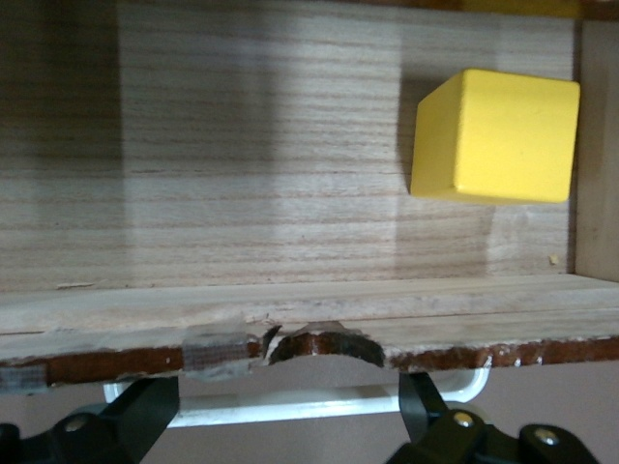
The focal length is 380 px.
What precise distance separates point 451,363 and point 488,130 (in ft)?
0.304

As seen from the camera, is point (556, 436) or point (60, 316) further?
point (60, 316)

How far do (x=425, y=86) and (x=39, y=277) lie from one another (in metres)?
0.205

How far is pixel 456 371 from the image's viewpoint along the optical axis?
0.622 feet

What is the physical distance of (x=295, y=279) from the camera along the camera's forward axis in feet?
0.602

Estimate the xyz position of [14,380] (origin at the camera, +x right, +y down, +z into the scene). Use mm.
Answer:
(-80, 39, 101)

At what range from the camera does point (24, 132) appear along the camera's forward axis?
0.167 meters

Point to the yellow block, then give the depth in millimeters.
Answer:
[496,135], 149 millimeters

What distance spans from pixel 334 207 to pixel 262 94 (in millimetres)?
64

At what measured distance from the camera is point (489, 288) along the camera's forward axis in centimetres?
16.4

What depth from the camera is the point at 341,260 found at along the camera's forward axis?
7.35 inches

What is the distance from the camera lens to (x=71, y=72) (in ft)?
0.552

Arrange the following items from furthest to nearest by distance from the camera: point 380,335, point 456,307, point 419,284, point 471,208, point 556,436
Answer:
point 471,208, point 419,284, point 456,307, point 380,335, point 556,436

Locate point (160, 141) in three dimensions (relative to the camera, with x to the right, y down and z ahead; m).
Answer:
(-0.071, -0.044, 0.174)

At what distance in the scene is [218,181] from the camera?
7.01 inches

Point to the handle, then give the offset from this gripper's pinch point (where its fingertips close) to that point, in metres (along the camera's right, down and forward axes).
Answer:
(290, 406), offset (0.000, 0.018, 0.011)

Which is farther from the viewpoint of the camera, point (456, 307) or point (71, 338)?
point (456, 307)

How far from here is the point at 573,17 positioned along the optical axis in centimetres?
19.0

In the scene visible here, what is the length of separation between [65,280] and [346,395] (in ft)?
0.465
